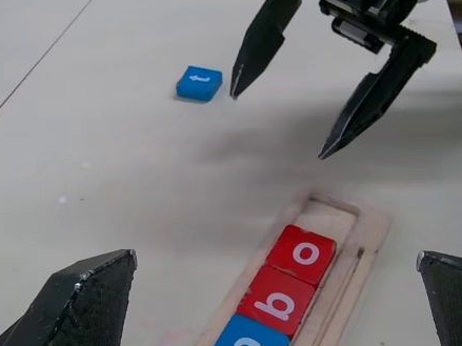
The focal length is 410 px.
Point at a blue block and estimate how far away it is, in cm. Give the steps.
Location: (199, 81)
Endpoints: (179, 80), (219, 88)
Apparent size = sqrt((219 - 179)^2 + (88 - 80)^2) = 41 px
Actual size: about 3.2 cm
Distance from the camera = focal length * actual size / apparent size = 410 * 3.2 / 41 = 32.0 cm
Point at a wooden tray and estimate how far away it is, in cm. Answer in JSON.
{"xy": [358, 242], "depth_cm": 22.9}
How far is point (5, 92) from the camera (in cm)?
32.8
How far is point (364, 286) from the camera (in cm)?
21.2
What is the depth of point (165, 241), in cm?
23.3
